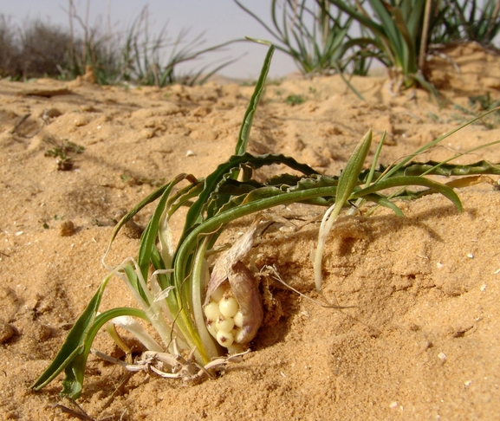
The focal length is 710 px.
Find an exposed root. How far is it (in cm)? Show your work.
Location: (173, 365)
Endpoints: (90, 351), (241, 359)
Size in the image = √((241 - 90)² + (359 - 351)²) = 151 px
True size ≈ 4.5 cm
Distance from the camera = focal length × true size / size in the image = 710 × 4.5 / 151 = 21.2 cm
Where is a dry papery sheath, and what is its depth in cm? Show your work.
Location: (233, 296)
Endpoints: (230, 352), (256, 220)
Size in the image = √((256 - 230)² + (352 - 220)²) = 135 px
True size ≈ 4.0 cm
Distance from the camera = focal length × true size / size in the image = 710 × 4.0 / 135 = 21.0 cm
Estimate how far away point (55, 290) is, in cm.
25.1
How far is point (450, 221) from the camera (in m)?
0.223
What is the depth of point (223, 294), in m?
0.214
